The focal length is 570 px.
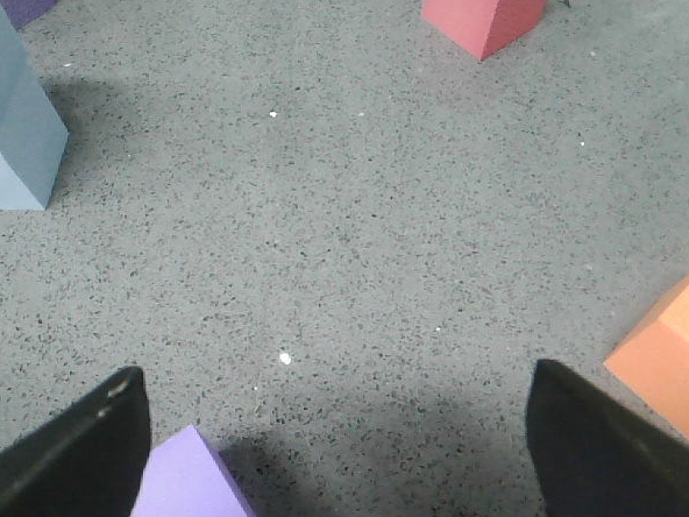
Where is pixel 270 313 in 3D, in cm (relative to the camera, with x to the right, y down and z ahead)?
(-4.0, 3.0, 31.2)

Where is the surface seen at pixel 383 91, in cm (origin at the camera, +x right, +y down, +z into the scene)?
(2.7, -11.5, 39.2)

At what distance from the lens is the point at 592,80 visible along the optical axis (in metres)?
0.402

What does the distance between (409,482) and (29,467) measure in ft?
0.732

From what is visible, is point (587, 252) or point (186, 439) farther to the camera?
point (587, 252)

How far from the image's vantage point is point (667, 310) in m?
0.252

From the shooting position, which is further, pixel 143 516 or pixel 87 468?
pixel 143 516

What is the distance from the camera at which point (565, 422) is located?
10.1 cm

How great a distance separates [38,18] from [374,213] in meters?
0.293

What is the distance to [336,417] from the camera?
0.287m

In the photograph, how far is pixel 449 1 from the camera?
398 mm

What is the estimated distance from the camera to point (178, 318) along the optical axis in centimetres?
31.0

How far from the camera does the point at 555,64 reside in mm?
409

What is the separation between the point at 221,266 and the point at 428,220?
125 millimetres

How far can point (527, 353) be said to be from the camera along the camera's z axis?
1.004ft

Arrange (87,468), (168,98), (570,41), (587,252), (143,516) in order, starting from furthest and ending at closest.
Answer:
(570,41) → (168,98) → (587,252) → (143,516) → (87,468)

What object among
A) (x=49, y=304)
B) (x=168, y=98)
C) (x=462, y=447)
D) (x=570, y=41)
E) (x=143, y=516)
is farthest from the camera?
(x=570, y=41)

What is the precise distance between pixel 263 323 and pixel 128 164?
0.139 m

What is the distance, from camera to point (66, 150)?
0.361 meters

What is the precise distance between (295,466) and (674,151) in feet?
1.003

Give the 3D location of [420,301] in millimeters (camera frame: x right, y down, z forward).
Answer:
(42, 24, 318)

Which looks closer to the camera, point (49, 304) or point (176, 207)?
point (49, 304)

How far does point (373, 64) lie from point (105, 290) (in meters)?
0.234
